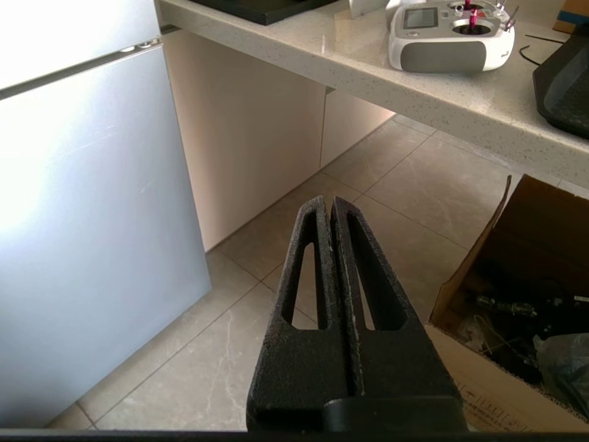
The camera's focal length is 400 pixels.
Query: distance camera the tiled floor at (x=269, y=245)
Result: About 1367mm.
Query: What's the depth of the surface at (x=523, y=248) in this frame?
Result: About 1239mm.
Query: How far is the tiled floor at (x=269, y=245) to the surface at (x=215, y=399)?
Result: About 522mm.
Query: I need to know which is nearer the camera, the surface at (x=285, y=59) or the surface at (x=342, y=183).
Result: The surface at (x=285, y=59).
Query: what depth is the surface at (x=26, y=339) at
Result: About 799mm.
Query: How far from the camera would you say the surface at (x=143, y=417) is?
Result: About 1011mm.
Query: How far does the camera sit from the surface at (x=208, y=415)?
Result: About 1016mm.
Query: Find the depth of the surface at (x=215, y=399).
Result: About 1040mm.
